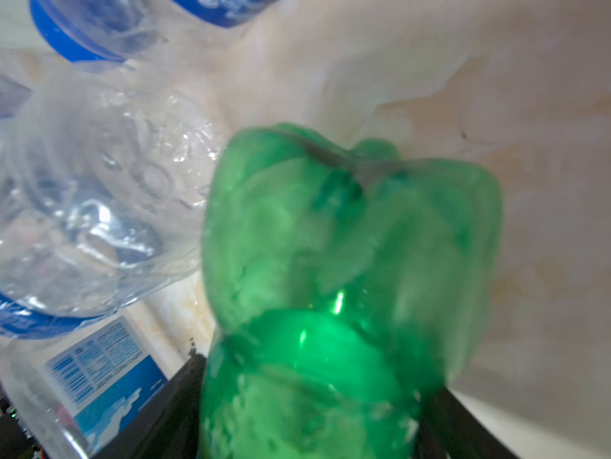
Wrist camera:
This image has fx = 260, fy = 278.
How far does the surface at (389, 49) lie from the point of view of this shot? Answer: 73 millimeters
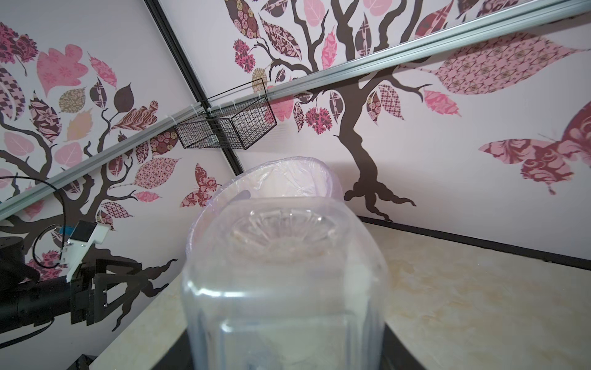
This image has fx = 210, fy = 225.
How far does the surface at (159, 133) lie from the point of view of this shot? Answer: 743 millimeters
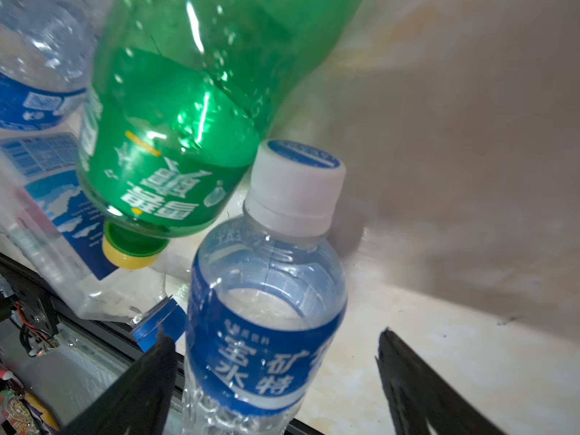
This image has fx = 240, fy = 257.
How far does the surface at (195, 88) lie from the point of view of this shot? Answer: 64 millimeters
